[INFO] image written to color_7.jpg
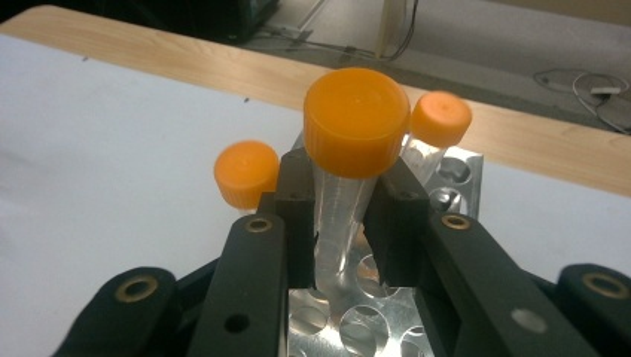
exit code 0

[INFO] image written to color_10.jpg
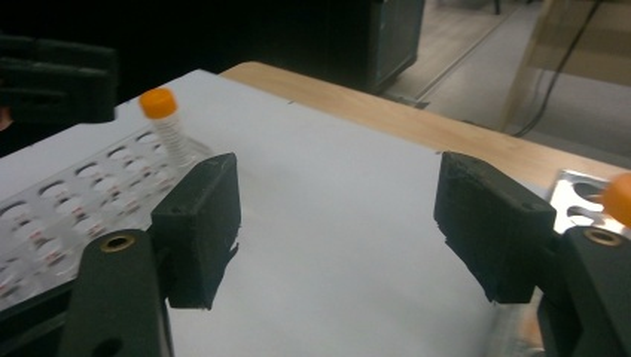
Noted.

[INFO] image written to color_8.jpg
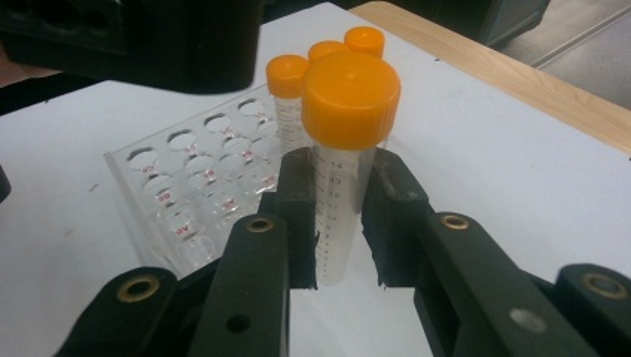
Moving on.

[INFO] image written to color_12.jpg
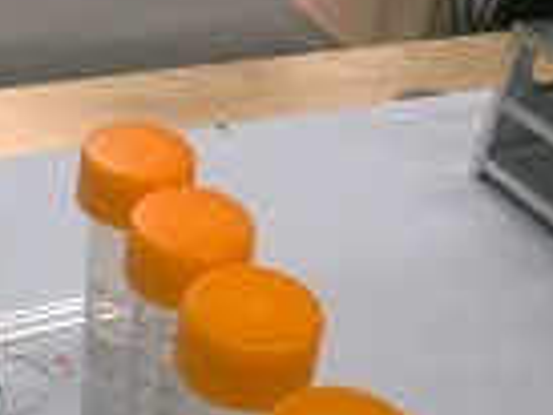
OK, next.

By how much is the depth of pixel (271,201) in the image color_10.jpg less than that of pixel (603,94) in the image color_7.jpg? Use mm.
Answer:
1104mm
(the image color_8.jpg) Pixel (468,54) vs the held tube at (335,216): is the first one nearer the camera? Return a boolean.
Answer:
False
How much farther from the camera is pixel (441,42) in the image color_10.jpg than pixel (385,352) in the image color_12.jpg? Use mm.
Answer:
2066mm
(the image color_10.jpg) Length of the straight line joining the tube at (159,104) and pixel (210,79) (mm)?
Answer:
Around 320mm
